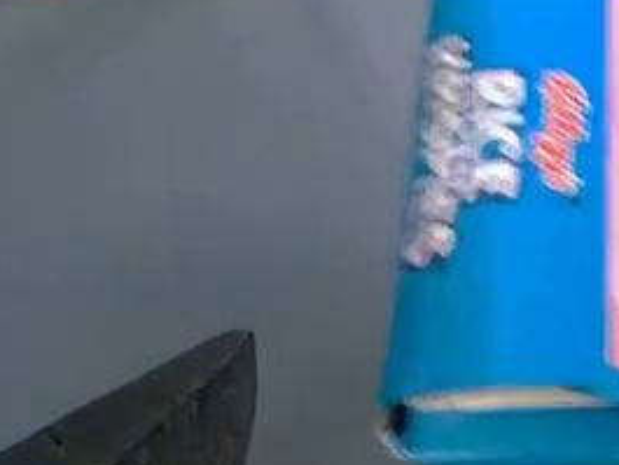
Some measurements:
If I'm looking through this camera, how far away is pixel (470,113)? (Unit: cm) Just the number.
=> 9.9
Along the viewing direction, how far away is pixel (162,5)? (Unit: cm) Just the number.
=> 32.0
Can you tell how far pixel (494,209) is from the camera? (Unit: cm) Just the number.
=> 9.2
